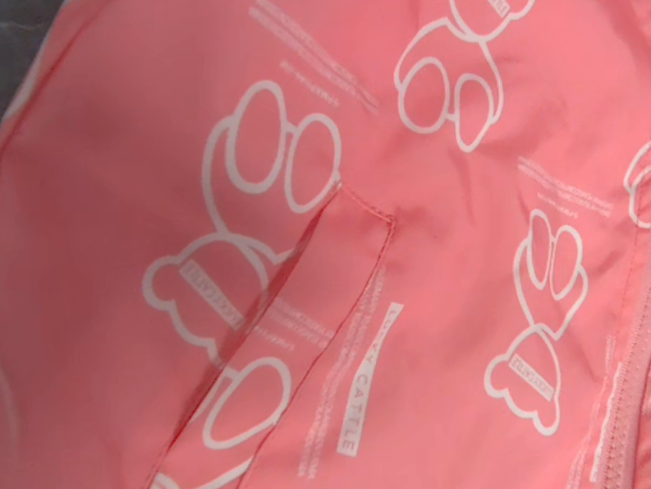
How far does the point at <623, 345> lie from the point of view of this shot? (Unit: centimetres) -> Maybe 18.8 cm.
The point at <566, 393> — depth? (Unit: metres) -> About 0.178 m.
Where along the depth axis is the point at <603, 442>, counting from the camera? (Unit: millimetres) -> 186 mm, roughly.
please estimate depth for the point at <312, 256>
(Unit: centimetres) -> 15.1 cm, roughly.
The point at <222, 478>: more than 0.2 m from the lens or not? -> no
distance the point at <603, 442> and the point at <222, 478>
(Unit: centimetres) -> Around 13.1 cm.
